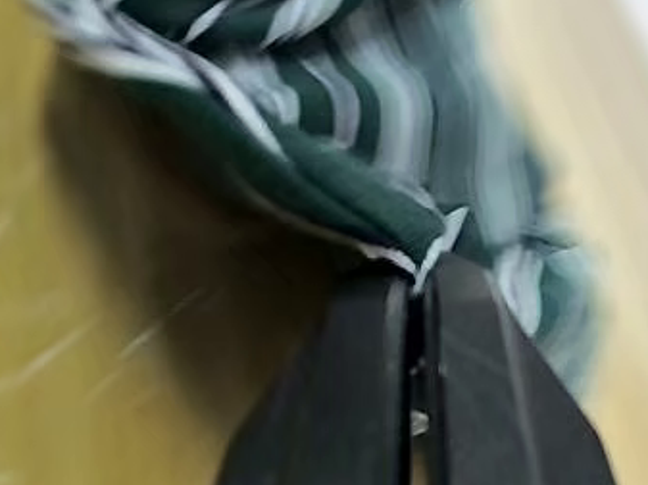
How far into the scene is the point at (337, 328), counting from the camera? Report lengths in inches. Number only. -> 2.9
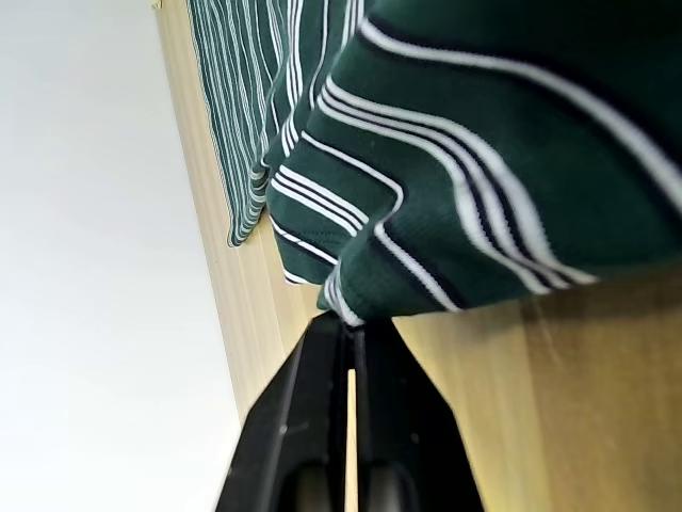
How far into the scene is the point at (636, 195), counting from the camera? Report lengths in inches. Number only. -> 2.2
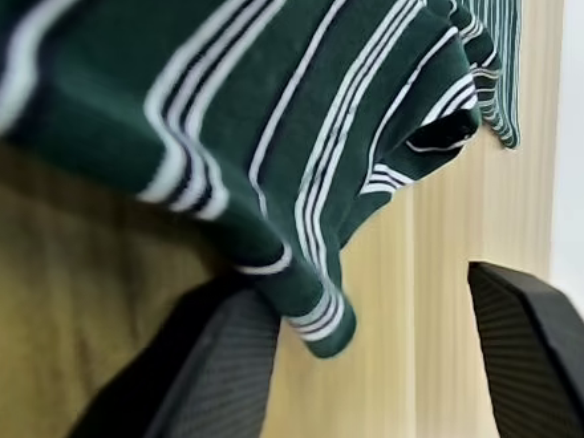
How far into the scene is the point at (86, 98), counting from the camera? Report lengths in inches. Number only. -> 2.6
